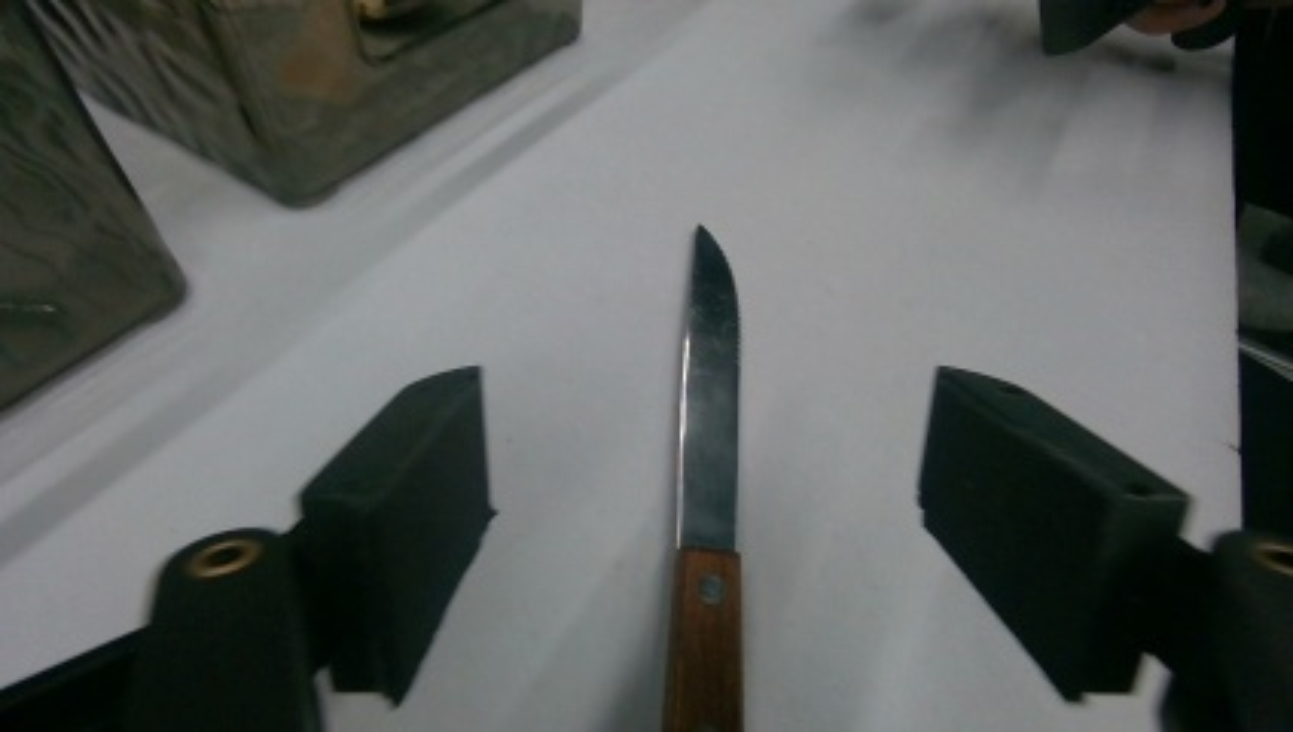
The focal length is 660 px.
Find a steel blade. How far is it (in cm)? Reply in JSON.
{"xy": [712, 337], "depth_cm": 18.0}
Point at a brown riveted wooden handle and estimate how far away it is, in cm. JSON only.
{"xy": [702, 681], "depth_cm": 11.8}
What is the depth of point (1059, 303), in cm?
20.7
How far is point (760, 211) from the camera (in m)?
0.22
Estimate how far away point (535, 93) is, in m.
0.25
